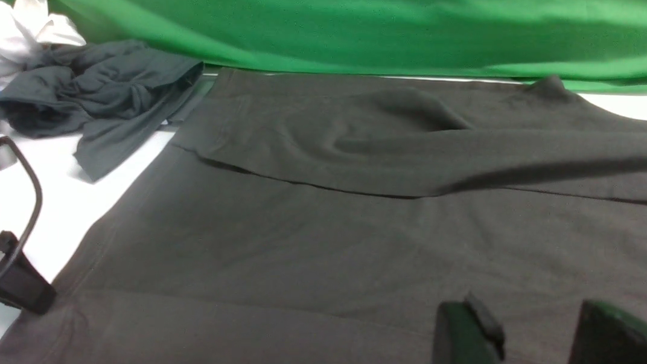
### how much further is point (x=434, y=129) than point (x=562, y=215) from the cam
~10.5 cm

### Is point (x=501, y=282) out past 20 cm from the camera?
yes

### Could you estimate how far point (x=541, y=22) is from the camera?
~54.3 cm

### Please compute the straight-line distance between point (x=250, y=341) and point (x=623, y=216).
~30.6 cm

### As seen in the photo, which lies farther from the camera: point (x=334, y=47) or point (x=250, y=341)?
point (x=334, y=47)

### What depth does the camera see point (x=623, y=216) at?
~44.0 cm

